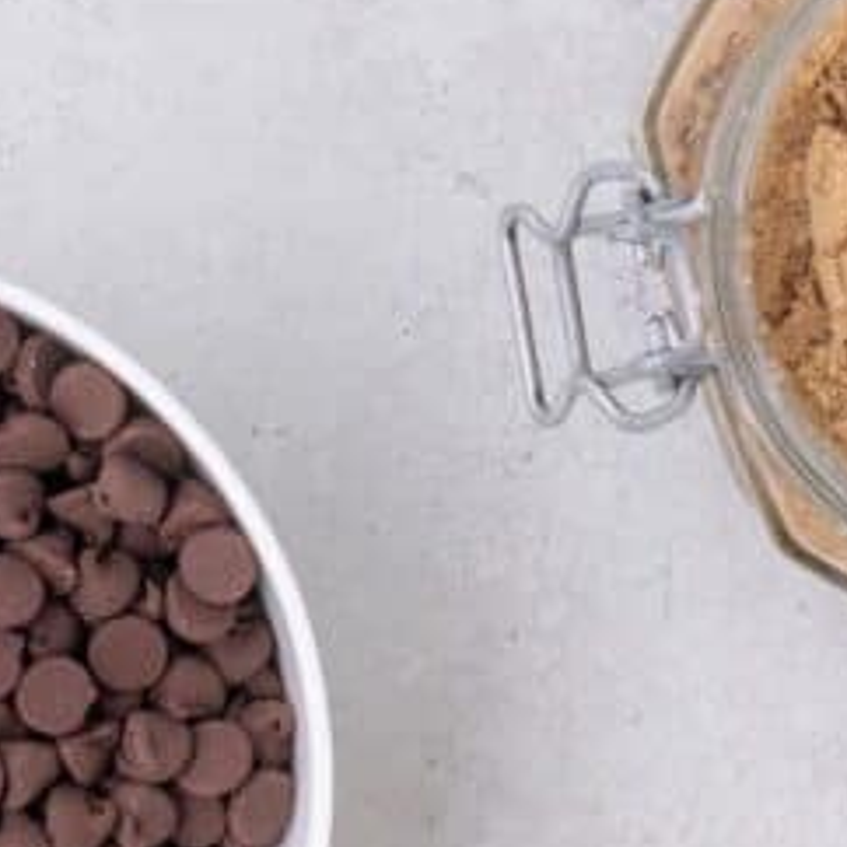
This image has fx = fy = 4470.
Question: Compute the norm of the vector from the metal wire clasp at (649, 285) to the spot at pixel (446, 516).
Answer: About 4.7 cm, straight-line.

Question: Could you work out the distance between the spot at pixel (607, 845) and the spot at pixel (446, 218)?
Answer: roughly 9.8 cm

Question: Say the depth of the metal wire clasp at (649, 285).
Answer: 67.2 cm or so.

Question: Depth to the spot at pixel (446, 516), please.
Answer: Close to 67.9 cm.

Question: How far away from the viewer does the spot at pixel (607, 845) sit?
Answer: Approximately 67.8 cm.

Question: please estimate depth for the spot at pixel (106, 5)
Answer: That's 68.2 cm.

